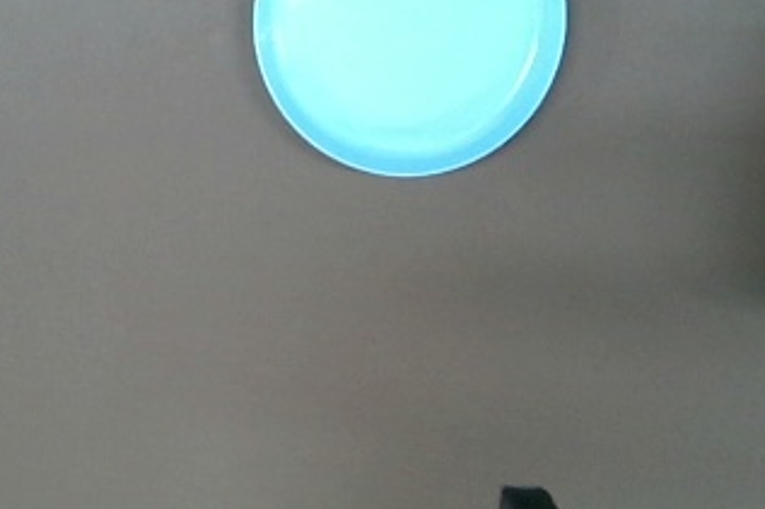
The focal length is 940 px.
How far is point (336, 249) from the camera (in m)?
0.610
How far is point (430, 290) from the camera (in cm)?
60.9
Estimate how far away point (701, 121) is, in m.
0.572
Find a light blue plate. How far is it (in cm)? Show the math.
Pixel: (409, 20)
Opposite edges: (254, 19), (565, 19)
Apparent size = 565 − 254 = 311 px
Real size ≈ 18.6 cm
Depth = focal length × real size ÷ apparent size = 940 × 18.6 ÷ 311 = 56.2 cm
